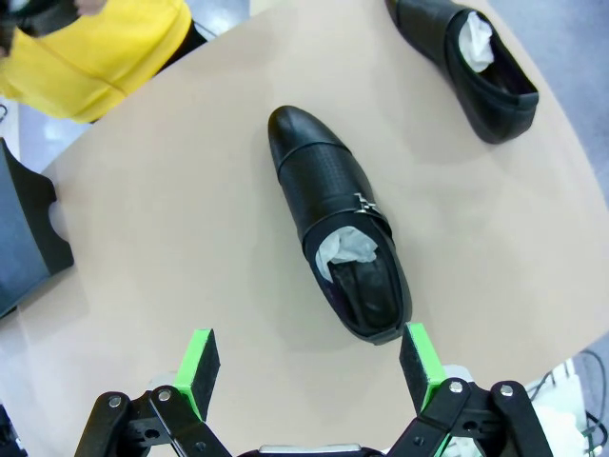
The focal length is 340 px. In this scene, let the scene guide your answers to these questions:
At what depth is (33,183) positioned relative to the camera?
1.415 ft

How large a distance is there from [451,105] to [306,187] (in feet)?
0.675

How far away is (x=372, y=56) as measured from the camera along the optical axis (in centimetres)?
38.6

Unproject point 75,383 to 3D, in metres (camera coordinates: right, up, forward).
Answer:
(-0.395, -0.254, 0.463)

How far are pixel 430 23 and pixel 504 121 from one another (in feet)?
0.438

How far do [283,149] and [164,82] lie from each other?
0.790 feet

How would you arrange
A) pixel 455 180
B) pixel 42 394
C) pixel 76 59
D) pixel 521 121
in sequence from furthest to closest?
pixel 42 394 > pixel 76 59 > pixel 455 180 > pixel 521 121

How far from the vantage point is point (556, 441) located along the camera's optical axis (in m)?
0.362

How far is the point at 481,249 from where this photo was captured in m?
0.354

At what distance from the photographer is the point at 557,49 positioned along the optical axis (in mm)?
1097

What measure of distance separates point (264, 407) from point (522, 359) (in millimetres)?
326

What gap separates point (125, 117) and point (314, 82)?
0.292m

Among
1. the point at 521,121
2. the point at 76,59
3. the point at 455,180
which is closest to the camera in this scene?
the point at 521,121

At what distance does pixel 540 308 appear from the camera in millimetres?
335

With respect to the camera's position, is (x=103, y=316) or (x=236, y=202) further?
(x=103, y=316)

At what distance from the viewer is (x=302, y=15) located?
0.406m

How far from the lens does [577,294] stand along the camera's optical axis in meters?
0.324

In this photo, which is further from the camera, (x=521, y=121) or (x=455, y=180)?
(x=455, y=180)

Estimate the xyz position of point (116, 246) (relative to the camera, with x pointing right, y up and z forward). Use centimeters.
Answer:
(-27.2, -1.5, 44.8)

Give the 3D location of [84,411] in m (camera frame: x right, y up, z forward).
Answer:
(-0.386, -0.308, 0.459)

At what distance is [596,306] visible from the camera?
1.038 feet

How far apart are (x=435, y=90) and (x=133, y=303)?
19.09 inches

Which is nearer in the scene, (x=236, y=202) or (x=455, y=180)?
(x=455, y=180)
